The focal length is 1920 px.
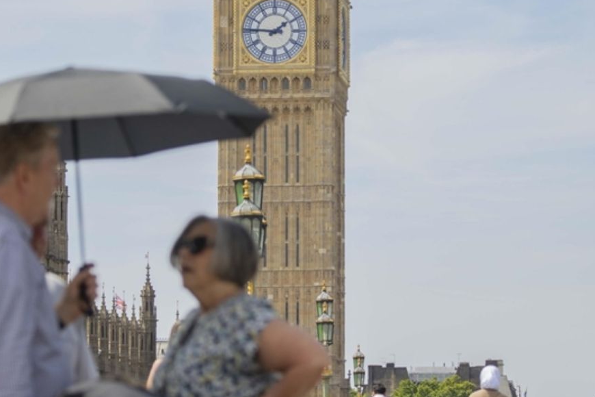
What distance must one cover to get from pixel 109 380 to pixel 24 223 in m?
0.56

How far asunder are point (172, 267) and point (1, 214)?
0.52 meters

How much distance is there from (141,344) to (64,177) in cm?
1608

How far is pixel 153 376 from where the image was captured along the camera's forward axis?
16.8ft

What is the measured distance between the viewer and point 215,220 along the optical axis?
4799mm

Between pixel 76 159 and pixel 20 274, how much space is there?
126 centimetres

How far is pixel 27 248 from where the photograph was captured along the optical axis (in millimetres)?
4621

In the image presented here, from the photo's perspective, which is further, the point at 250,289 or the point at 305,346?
the point at 250,289

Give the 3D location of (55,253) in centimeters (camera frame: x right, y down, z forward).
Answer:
(-757, 172, 6024)

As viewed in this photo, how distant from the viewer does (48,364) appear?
464 centimetres

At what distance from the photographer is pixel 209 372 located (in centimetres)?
462

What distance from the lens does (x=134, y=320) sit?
71.9m

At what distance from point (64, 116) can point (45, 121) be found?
0.08m

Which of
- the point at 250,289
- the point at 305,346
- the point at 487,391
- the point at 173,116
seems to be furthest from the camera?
the point at 250,289

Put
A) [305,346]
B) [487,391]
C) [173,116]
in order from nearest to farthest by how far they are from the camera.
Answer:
[305,346]
[173,116]
[487,391]

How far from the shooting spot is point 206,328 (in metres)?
4.70

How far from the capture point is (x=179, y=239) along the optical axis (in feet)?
15.9

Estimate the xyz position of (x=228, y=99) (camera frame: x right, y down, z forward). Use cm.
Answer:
(-19, -27, 518)

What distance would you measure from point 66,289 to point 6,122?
1.93ft

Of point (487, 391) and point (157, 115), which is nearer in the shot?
point (157, 115)

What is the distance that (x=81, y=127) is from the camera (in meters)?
5.90

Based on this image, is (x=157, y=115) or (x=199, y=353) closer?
(x=199, y=353)

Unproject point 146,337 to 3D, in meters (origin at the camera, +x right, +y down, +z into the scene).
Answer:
(-5.92, 5.41, 75.05)
